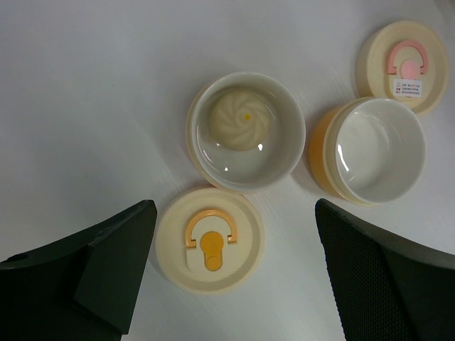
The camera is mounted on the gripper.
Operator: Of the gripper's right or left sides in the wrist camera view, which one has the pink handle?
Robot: Right
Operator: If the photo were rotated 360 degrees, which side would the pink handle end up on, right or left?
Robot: Right
